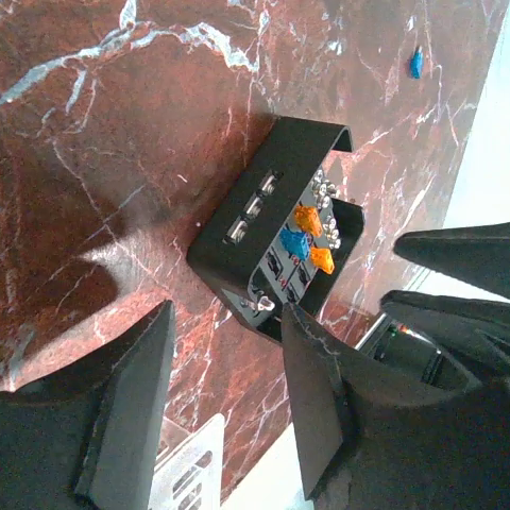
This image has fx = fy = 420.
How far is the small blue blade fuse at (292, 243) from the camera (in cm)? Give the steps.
True span ≈ 1.2 cm
Endpoints: (281, 241), (308, 247)
Span in pixels = √((308 - 281)² + (247 - 241)²) = 28 px
Depth = focal length × true span / span in pixels = 420 × 1.2 / 28 = 18.0 cm
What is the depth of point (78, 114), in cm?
11.4
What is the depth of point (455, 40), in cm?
37.7
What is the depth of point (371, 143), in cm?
29.6
